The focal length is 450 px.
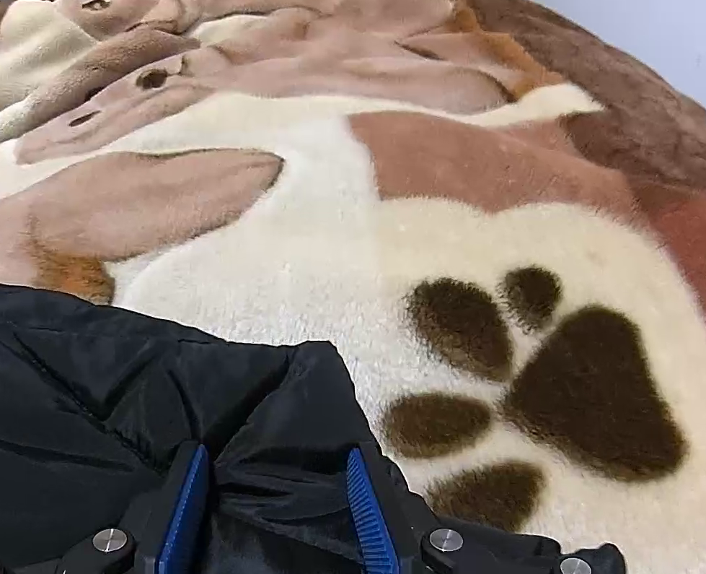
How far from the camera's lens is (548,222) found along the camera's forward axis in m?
0.20

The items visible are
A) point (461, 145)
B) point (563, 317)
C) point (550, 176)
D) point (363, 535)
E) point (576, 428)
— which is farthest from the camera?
point (461, 145)

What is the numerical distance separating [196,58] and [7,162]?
0.693 feet

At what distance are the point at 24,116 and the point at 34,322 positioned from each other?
36.4cm

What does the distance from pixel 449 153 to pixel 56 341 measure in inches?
8.48

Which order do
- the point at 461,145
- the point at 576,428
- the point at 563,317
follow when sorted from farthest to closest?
the point at 461,145 > the point at 563,317 > the point at 576,428

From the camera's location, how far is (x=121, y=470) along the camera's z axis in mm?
108

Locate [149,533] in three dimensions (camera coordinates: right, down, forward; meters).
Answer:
(-0.038, 0.047, 0.069)

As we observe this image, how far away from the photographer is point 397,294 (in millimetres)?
175

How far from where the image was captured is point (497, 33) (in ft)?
1.33

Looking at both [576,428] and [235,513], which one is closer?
[235,513]

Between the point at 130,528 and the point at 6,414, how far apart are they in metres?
0.07

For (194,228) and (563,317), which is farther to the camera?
(194,228)

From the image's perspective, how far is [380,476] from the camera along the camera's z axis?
96 millimetres

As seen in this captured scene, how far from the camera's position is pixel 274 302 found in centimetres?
17.1

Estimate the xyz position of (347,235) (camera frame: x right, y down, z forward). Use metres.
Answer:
(-0.002, -0.023, 0.197)

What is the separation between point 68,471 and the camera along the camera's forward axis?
0.10 meters

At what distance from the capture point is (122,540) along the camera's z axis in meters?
0.06

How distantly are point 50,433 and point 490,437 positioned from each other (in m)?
0.14

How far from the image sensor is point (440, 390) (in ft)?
0.49

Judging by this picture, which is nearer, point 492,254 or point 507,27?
point 492,254

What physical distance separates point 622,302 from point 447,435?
100 mm

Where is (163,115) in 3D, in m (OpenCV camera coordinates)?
(-0.138, -0.135, 0.300)
